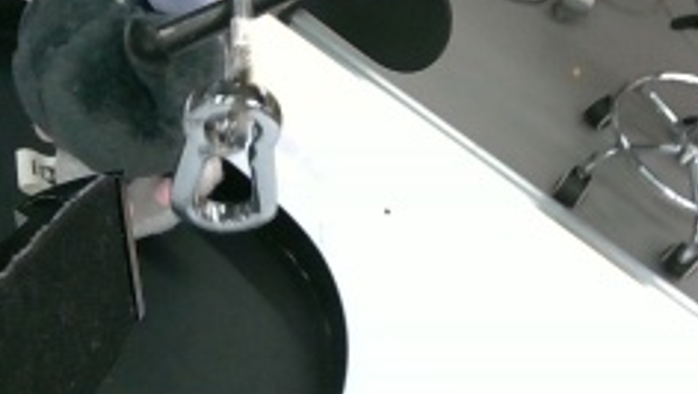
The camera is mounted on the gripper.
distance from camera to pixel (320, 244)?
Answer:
Around 11.6 inches
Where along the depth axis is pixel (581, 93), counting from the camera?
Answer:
Around 52.6 inches
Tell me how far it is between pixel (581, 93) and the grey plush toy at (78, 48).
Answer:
Around 51.6 inches
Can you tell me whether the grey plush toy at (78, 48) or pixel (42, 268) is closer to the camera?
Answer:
Pixel (42, 268)
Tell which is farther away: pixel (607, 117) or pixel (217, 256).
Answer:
Pixel (607, 117)
